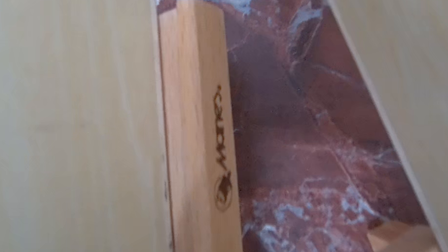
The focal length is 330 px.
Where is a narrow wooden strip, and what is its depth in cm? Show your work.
Location: (195, 81)
Opposite edges: (172, 208), (238, 203)
Span in the image = sqrt((238 - 172)^2 + (208 - 203)^2) = 66 px
Physical span: about 2.2 cm
Depth = focal length * physical span / span in the image = 330 * 2.2 / 66 = 11.0 cm
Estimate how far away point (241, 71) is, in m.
0.157
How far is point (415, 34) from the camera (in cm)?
7.8
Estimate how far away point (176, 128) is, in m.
0.107
